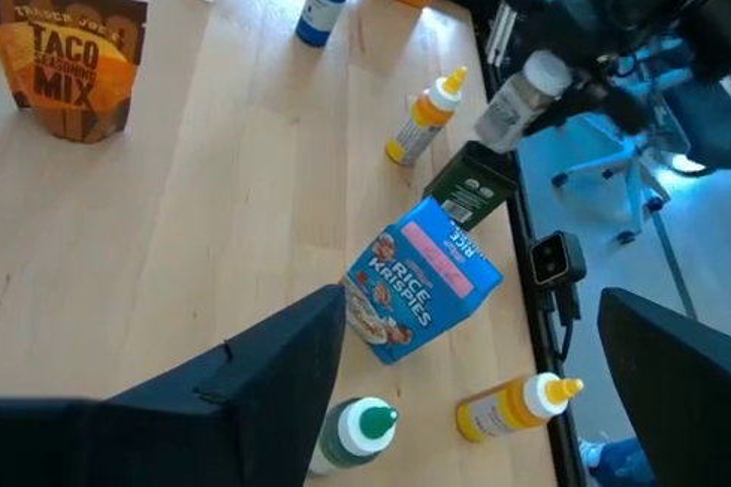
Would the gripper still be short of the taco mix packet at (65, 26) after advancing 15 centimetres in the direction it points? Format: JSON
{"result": true}
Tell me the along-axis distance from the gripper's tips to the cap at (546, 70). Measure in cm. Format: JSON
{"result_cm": 35.2}
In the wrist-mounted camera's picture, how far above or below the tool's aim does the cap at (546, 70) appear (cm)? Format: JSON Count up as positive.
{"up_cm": 3.6}
